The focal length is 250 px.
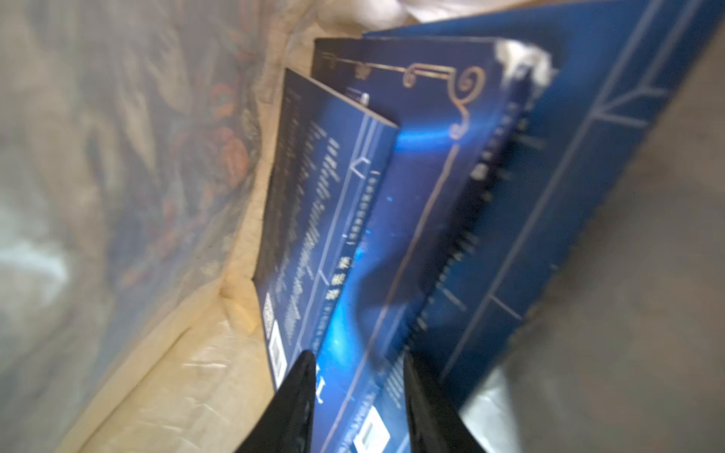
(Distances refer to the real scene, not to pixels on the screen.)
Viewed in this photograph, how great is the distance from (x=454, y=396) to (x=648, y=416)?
5.0cm

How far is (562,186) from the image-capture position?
0.065 m

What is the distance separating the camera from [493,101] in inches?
2.65

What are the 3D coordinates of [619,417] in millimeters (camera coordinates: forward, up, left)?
(74, -53, -76)

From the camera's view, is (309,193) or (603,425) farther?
(309,193)

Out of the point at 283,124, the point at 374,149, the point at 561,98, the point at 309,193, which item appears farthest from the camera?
the point at 283,124

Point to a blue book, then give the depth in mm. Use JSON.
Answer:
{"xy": [392, 235], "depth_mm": 93}

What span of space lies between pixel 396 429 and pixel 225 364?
0.156 meters

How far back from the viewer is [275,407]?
6.9cm

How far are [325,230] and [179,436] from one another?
0.532 ft

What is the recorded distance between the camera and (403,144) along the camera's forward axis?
9.0 cm

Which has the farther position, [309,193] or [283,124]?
[283,124]

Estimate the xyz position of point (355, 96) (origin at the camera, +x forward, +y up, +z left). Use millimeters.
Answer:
(116, 53, 2)

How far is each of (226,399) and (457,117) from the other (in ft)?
0.715

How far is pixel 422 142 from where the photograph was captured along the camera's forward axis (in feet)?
0.275

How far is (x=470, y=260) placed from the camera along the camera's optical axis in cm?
8.1

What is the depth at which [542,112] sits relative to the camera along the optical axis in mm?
68

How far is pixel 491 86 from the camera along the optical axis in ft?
0.222
